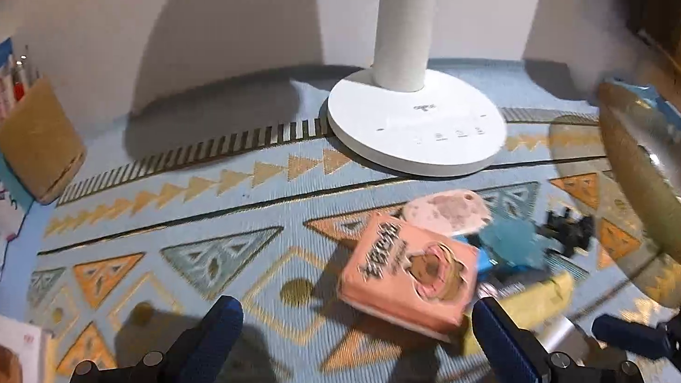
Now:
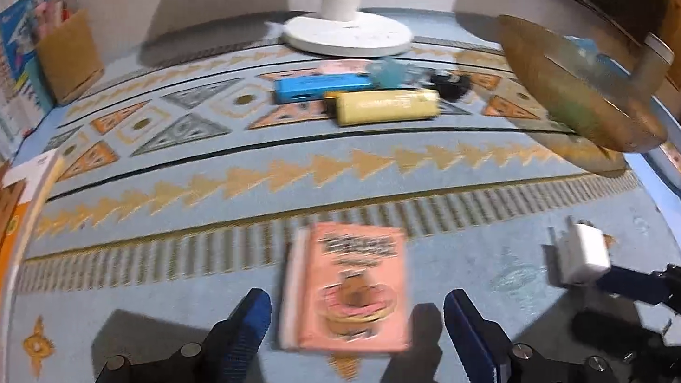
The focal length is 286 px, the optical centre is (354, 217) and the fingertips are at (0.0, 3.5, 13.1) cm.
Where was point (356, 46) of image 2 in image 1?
[445, 160]
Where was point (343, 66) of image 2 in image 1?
[441, 215]
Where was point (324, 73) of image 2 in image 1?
[414, 230]
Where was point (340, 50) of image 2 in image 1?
[421, 167]
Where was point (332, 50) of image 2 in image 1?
[408, 166]
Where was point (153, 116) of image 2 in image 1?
[156, 300]
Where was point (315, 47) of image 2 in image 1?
[382, 157]
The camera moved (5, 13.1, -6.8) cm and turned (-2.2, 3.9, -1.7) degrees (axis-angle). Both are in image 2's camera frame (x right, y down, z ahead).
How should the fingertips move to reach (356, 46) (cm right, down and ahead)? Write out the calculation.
Match in image 1: (445, 160)
Lens distortion: too large to triangulate
Depth by eye ≈ 25.5 cm
Right of the camera ≈ 0.2 cm
Down from the camera ≈ -17.6 cm
From the fingertips = (right, down, depth) - fingertips = (0.2, -17.6, 25.5) - (0.0, 3.5, 13.1) = (0.2, -21.1, 12.4) cm
Would closing now pinch that exact spot? no
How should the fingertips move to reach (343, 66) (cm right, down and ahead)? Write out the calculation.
Match in image 1: (441, 215)
Lens distortion: too large to triangulate
Depth by eye ≈ 23.4 cm
Right of the camera ≈ -1.0 cm
Down from the camera ≈ -13.8 cm
From the fingertips = (right, down, depth) - fingertips = (-1.0, -13.8, 23.4) - (0.0, 3.5, 13.1) = (-1.0, -17.3, 10.3) cm
Would closing now pinch that exact spot? no
